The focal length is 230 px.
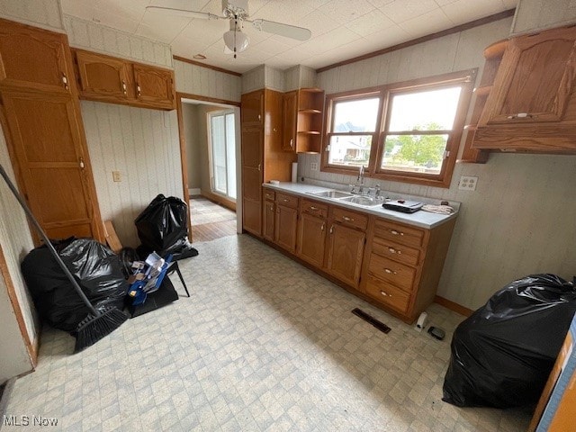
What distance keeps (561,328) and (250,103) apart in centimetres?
350

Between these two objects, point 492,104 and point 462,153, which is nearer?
point 492,104

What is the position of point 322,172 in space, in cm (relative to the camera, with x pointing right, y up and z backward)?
(48, 61, -320)

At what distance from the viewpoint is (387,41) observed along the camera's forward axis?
2.19 meters

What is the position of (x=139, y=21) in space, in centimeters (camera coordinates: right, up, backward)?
(-130, 170, -202)

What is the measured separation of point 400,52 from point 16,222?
136 inches

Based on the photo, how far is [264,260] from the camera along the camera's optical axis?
2994 mm

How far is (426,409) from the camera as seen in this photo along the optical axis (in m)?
1.31

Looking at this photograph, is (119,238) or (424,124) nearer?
(424,124)

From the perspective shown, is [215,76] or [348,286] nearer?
[348,286]

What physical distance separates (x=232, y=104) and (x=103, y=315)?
292 cm

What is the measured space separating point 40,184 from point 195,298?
5.00 ft

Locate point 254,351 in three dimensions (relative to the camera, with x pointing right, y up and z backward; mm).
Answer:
(-239, -959, -1633)

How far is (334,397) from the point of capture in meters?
1.35

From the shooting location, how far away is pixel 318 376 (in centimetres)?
147

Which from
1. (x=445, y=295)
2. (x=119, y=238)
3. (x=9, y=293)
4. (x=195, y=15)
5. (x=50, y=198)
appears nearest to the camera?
(x=9, y=293)

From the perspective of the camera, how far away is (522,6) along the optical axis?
1.34 meters

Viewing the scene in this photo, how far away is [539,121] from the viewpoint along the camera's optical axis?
1.29 metres

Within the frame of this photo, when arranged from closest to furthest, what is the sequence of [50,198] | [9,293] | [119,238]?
[9,293], [50,198], [119,238]

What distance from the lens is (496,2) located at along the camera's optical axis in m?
1.57

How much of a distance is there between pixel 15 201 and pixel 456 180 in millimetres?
3447

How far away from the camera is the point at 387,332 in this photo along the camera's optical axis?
186 cm

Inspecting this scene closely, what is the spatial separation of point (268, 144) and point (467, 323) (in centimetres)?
278
